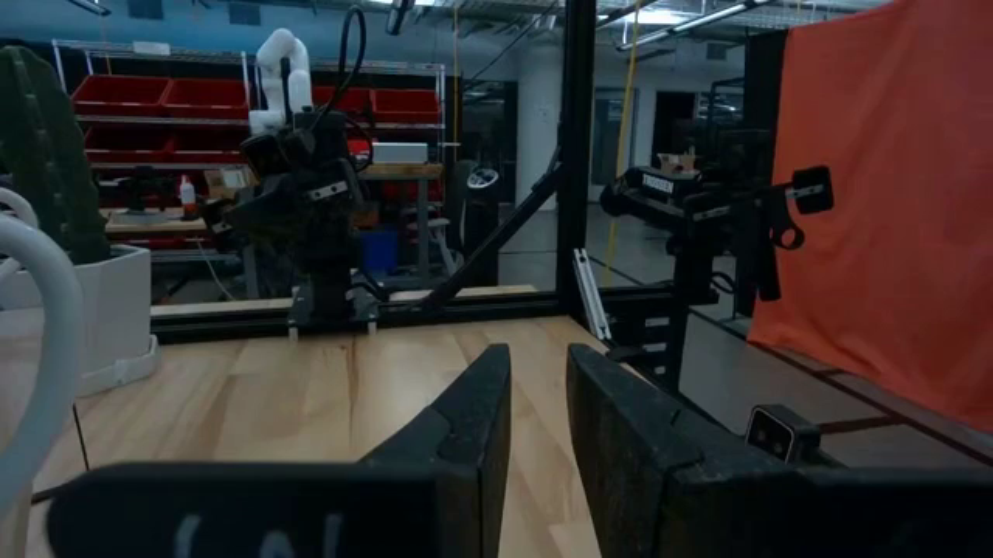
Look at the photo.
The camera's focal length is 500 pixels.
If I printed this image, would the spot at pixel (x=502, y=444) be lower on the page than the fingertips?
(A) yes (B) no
A
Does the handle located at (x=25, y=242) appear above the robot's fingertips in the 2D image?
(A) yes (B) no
A
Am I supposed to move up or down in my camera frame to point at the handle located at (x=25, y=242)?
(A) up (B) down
A
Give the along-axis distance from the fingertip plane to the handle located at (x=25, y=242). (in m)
0.005 m.
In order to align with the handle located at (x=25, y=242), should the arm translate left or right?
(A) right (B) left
B
